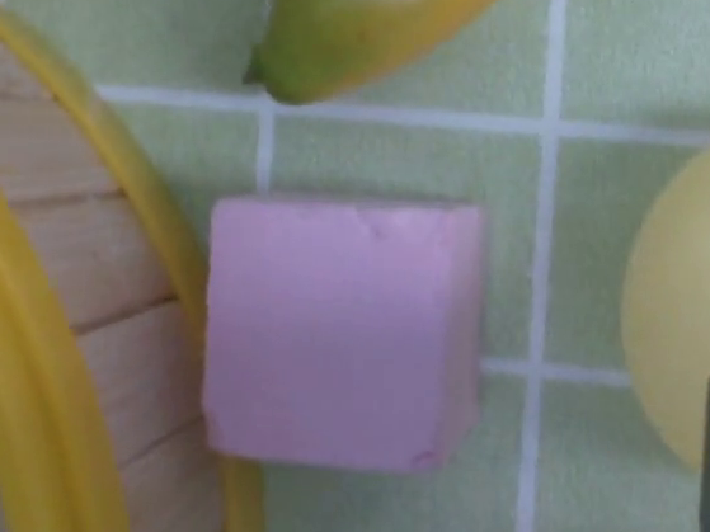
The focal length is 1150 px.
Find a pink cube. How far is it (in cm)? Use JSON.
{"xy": [344, 329], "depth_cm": 16.0}
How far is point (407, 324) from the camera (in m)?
0.16
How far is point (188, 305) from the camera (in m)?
0.18
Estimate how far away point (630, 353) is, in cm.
16.6
